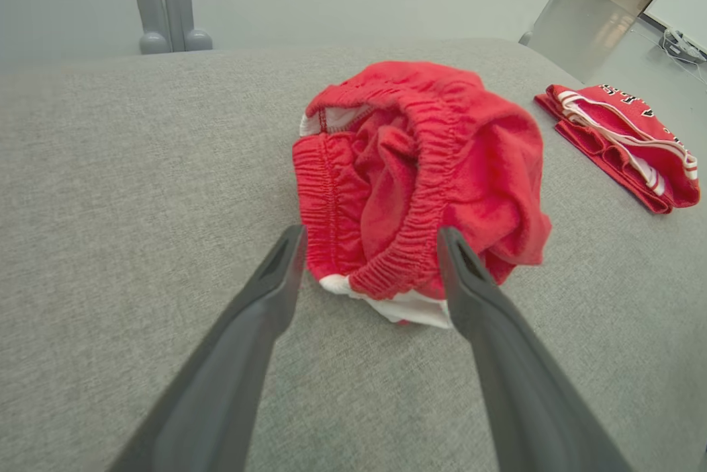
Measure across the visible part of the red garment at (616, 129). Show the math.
True size ~ 16.9 cm
Edge pixels: (567, 87), (699, 200)
Size in pixels = sqrt((699 - 567)**2 + (200 - 87)**2) = 174 px
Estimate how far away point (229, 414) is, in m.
0.06
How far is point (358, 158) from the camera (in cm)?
14.8
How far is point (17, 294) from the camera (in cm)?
13.5
